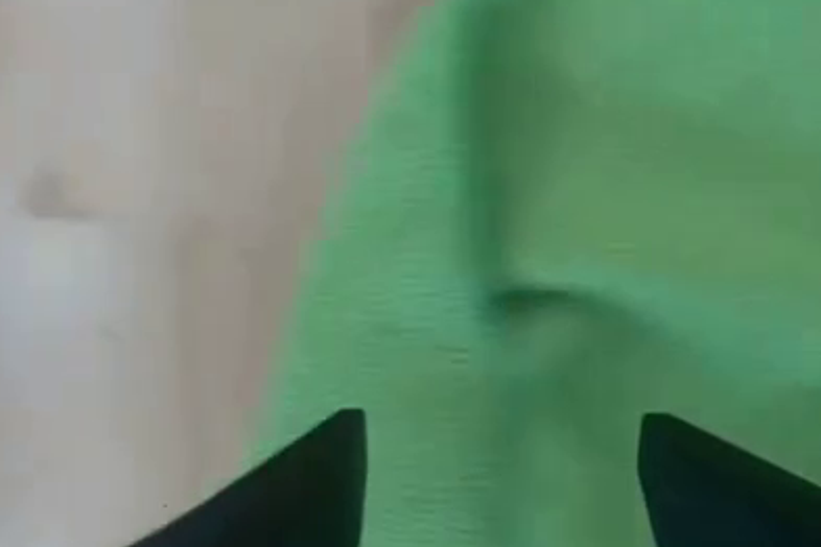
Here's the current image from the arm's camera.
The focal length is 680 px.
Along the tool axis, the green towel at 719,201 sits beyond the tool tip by 31 mm.
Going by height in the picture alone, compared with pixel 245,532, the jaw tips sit higher.
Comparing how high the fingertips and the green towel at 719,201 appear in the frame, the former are lower.
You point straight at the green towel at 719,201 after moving 41 mm right and 37 mm up.
